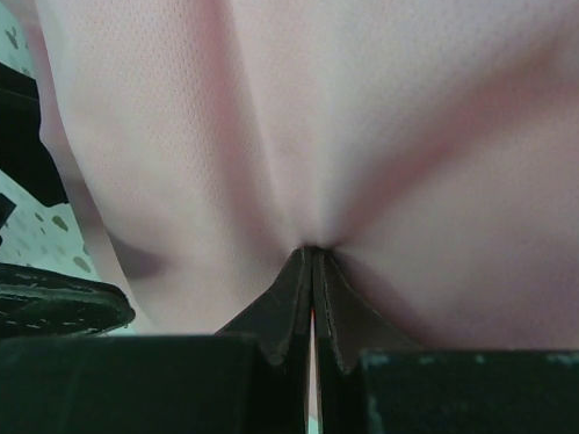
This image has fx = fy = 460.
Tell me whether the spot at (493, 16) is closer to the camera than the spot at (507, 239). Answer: Yes
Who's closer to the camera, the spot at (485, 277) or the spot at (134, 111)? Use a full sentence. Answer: Of the spot at (485, 277) and the spot at (134, 111), the shallower in depth is the spot at (485, 277).
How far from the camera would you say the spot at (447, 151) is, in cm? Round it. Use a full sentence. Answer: The photo places the spot at (447, 151) at a depth of 10 centimeters.
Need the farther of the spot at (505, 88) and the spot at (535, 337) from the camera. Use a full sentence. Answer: Of the spot at (505, 88) and the spot at (535, 337), the one farther from the camera is the spot at (535, 337).
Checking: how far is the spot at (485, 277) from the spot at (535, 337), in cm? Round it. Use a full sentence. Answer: The distance separating the spot at (485, 277) and the spot at (535, 337) is roughly 2 centimeters.
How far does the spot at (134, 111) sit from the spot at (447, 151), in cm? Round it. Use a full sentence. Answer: A straight line from the spot at (447, 151) to the spot at (134, 111) would be 10 centimeters long.
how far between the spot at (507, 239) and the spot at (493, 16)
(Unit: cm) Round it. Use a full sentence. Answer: The estimated distance from the spot at (493, 16) to the spot at (507, 239) is 5 centimeters.
